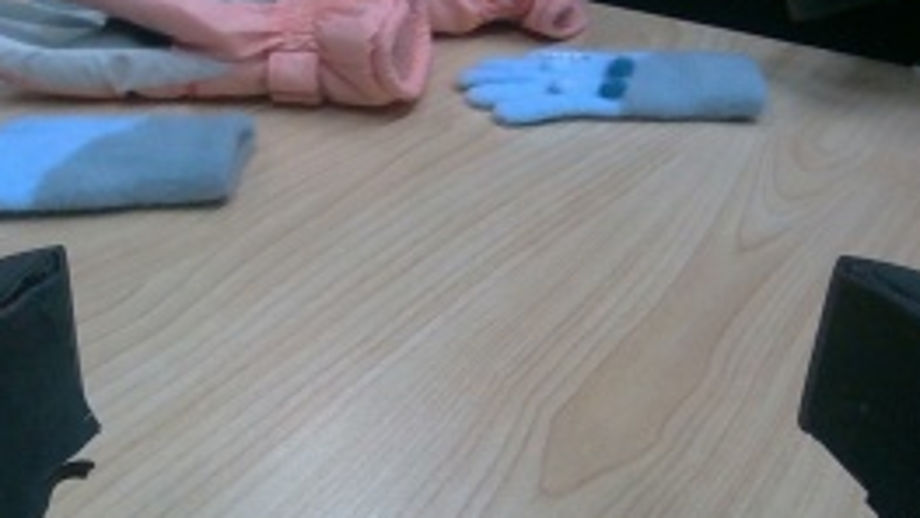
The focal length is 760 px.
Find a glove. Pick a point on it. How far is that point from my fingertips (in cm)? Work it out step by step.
Where the fingertips would meet: at (435, 306), depth ≈ 11.4 cm
Glove: at (554, 85), depth ≈ 34.6 cm
Ahead = object depth - fingertip depth = 34.6 - 11.4 = 23.2 cm
Right of the fingertips ≈ 7.4 cm
Down from the fingertips ≈ -8.5 cm
Straight-line distance = sqrt(ahead^2 + right^2 + down^2) = sqrt(23.2^2 + 7.4^2 + (-8.5)^2) = 25.8 cm
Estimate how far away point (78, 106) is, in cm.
34.3
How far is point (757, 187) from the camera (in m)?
0.284
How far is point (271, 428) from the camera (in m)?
0.178
